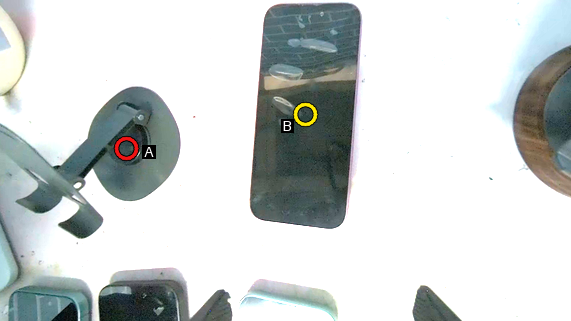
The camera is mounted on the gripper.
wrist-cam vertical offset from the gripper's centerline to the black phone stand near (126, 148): Up: 0.3 cm
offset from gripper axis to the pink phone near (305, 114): Left: 0.7 cm, up: 3.4 cm
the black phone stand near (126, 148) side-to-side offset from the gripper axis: Left: 15.2 cm
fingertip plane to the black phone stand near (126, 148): 12.2 cm
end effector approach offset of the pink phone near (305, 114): 10.7 cm
